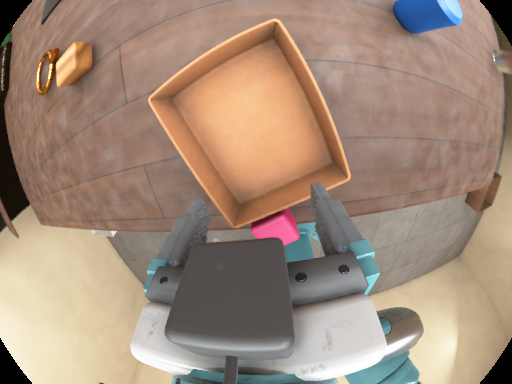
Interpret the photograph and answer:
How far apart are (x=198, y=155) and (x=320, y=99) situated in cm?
14.5

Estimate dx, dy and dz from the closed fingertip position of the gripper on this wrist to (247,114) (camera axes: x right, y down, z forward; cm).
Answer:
(-1.2, -10.1, 3.6)

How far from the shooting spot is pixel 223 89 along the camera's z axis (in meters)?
0.180

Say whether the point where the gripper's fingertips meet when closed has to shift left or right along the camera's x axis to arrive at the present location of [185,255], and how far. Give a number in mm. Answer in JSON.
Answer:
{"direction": "left", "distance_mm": 49}

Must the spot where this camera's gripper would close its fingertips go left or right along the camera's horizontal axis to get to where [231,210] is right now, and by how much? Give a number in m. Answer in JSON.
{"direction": "left", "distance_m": 0.032}

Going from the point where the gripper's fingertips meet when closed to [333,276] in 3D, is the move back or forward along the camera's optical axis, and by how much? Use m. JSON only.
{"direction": "back", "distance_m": 0.099}

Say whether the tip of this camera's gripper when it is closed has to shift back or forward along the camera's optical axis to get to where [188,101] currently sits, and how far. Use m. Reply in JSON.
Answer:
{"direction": "forward", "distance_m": 0.029}

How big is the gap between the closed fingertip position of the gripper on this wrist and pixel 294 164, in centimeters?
9.1

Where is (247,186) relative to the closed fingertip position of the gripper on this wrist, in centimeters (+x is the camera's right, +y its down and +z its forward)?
(-1.3, -1.8, 8.1)

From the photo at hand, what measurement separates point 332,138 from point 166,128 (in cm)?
17.0

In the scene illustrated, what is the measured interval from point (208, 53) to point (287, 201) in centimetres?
17.3

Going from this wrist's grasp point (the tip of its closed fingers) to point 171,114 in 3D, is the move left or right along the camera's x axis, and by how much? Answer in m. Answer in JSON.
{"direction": "left", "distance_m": 0.097}

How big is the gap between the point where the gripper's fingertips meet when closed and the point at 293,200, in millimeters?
53

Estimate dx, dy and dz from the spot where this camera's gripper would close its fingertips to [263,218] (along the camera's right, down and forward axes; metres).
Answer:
(0.008, 0.023, 0.064)

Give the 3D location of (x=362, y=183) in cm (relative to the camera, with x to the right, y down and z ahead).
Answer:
(16.0, -1.3, 23.3)

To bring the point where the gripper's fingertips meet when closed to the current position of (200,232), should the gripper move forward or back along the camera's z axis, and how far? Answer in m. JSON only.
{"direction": "back", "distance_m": 0.021}

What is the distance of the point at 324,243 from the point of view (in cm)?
11.5

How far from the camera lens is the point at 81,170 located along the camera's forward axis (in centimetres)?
24.3

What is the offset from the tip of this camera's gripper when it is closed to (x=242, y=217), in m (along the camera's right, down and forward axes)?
(-0.018, 0.021, 0.060)

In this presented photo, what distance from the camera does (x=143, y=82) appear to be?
0.175 m
